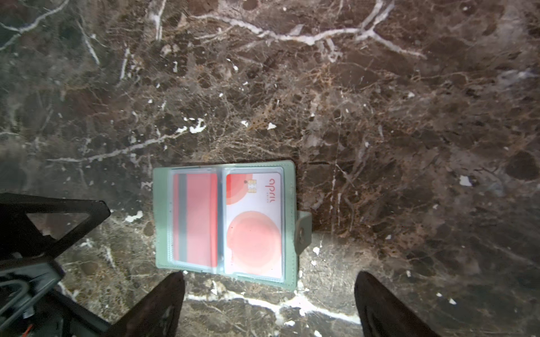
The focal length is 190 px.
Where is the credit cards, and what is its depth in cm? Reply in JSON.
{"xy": [254, 225], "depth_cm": 17.5}
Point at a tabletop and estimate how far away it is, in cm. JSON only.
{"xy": [380, 116], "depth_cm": 14.9}
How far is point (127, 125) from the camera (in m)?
0.244
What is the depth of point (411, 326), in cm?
6.1
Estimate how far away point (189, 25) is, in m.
0.213
